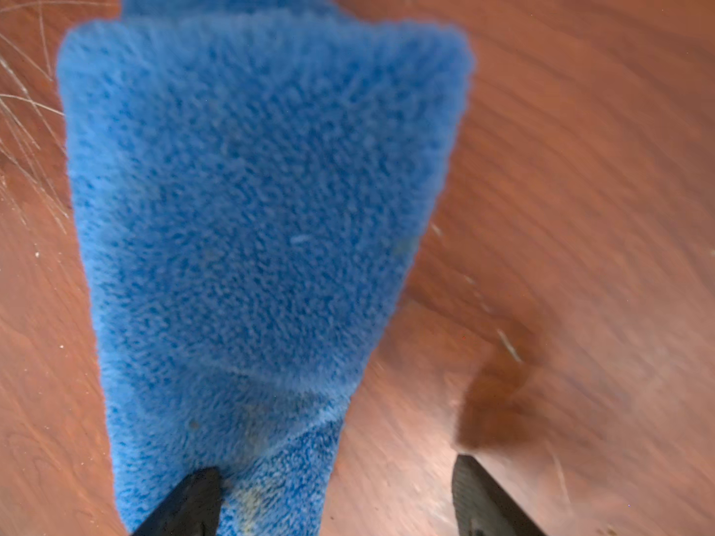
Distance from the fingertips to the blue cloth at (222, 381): 2 in.
